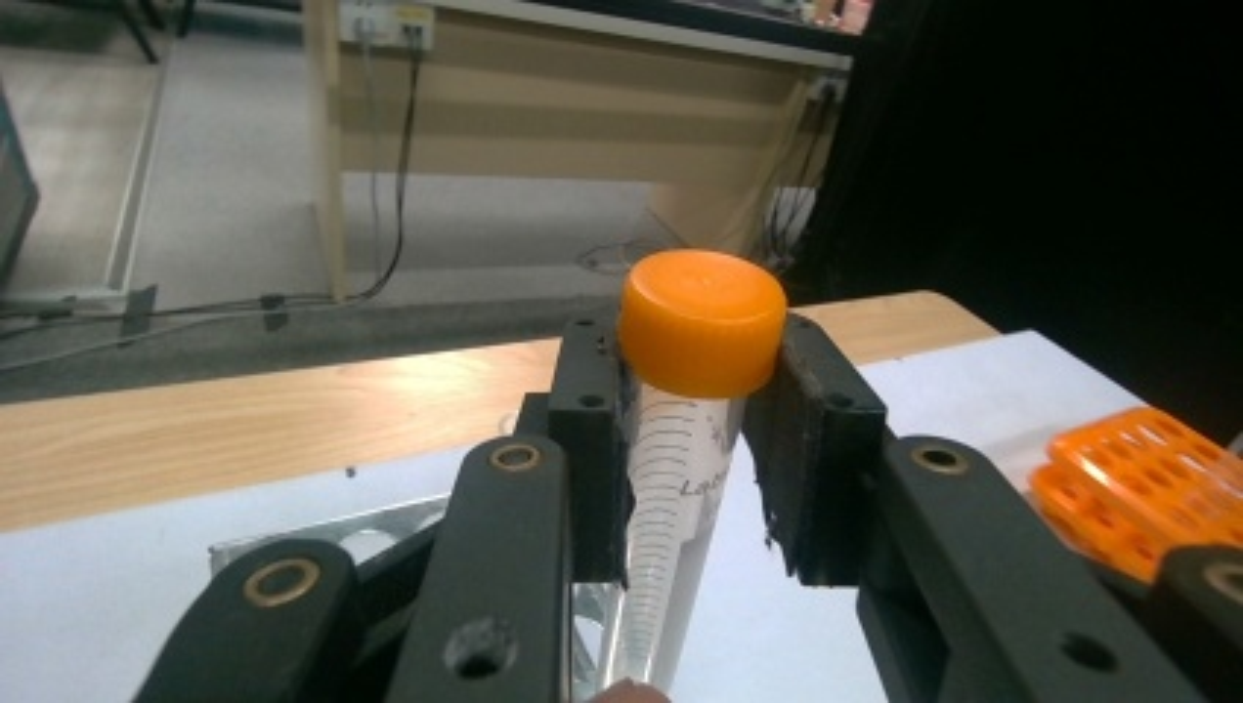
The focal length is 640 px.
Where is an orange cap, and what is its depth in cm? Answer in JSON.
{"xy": [699, 317], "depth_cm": 8.7}
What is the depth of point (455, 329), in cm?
154.4
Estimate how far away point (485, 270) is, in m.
1.799
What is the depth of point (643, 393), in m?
0.094
